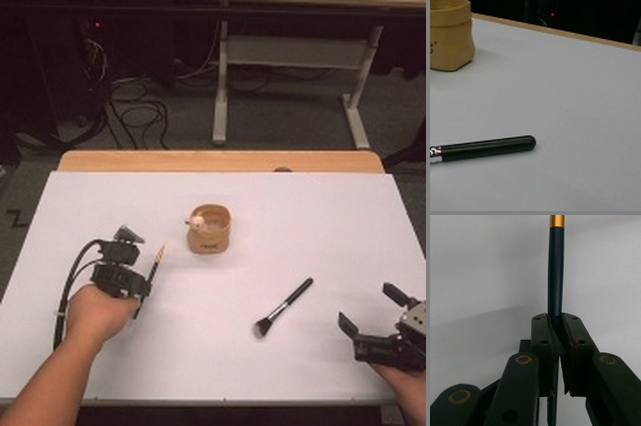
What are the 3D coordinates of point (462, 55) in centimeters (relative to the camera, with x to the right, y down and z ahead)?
(-9.3, -6.3, 33.5)

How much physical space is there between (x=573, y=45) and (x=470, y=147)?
0.292 metres

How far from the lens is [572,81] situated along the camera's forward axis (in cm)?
33.2

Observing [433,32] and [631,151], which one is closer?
[631,151]

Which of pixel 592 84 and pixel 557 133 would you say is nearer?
pixel 557 133

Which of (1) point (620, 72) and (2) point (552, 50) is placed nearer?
(1) point (620, 72)

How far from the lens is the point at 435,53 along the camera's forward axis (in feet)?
1.042

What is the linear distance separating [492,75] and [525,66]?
51mm

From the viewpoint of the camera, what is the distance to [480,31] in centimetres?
48.1

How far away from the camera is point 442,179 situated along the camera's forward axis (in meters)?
0.187

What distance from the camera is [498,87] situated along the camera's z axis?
1.015 feet

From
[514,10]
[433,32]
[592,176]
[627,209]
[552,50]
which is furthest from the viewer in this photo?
[514,10]

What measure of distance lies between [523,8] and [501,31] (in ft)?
4.192

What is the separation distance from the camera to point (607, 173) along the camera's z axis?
201mm

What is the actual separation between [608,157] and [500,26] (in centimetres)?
37.5

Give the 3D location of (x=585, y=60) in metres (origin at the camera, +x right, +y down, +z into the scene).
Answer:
(0.072, -0.066, 0.392)

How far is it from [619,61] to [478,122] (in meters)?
0.241

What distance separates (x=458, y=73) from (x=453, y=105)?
0.245 ft

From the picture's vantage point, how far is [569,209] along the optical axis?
172 mm

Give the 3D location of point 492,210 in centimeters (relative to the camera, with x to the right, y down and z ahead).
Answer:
(-2.8, 6.8, 16.8)

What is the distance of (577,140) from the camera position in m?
0.233

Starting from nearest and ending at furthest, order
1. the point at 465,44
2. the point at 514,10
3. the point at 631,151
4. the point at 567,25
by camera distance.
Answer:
the point at 631,151 → the point at 465,44 → the point at 514,10 → the point at 567,25

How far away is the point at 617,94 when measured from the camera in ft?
1.014
